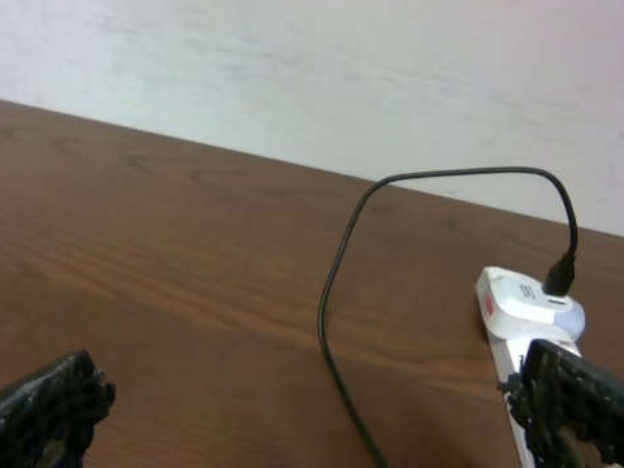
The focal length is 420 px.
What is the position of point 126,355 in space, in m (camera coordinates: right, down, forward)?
(-0.128, 0.084, 0.288)

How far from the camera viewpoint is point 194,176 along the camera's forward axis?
1.740 ft

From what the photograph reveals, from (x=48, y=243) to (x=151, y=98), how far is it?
0.309 metres

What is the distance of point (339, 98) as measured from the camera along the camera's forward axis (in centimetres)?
55.6

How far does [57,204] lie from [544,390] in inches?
18.49

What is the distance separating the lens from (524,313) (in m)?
0.324

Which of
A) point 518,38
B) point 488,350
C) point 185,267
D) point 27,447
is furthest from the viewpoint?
point 518,38

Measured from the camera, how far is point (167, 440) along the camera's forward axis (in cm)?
24.4

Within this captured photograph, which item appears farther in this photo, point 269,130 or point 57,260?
point 269,130

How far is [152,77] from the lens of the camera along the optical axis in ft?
1.938

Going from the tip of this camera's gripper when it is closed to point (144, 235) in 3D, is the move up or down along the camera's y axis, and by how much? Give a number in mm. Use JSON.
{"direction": "up", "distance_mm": 33}

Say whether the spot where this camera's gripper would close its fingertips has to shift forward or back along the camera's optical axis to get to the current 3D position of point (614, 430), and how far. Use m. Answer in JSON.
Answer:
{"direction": "back", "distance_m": 0.027}

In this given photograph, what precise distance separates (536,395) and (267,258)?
1.081 feet

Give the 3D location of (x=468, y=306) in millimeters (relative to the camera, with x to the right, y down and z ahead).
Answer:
(143, 66, 389)

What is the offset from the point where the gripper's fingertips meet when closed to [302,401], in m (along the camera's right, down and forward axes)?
(-0.004, 0.076, 0.184)

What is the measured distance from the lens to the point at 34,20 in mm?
582

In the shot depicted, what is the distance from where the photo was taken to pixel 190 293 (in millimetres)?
349

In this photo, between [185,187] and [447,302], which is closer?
[447,302]

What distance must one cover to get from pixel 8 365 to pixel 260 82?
0.435 m

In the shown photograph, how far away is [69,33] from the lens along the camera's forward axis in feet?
1.904

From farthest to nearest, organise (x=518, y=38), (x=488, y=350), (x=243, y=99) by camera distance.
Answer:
(x=243, y=99)
(x=518, y=38)
(x=488, y=350)

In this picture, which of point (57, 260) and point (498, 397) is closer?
point (498, 397)

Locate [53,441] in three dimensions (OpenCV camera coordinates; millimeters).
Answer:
(-46, 37, 73)

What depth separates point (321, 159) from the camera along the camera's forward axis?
0.603 m

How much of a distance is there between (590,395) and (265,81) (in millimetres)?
553

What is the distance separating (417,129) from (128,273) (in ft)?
1.300

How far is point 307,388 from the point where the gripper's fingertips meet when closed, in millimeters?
206
